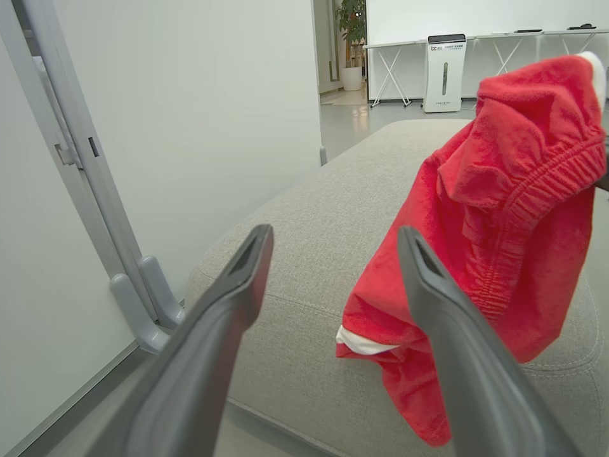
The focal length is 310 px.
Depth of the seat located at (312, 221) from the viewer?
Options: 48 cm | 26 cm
48 cm

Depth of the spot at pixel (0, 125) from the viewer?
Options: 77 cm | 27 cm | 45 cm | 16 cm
45 cm

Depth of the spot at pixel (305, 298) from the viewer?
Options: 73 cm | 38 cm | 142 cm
38 cm

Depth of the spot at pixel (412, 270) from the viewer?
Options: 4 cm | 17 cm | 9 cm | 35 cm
9 cm

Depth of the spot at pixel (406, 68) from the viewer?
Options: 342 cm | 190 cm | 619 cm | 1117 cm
342 cm

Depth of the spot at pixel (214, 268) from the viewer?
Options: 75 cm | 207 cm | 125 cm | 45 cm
45 cm

